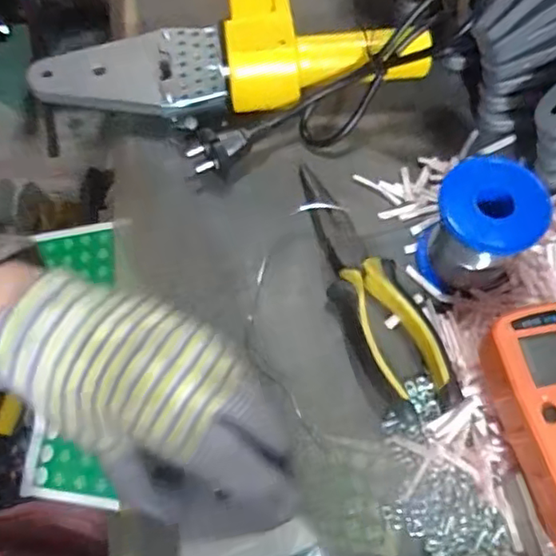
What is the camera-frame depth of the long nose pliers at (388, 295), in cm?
36.6
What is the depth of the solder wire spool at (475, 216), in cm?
36.1
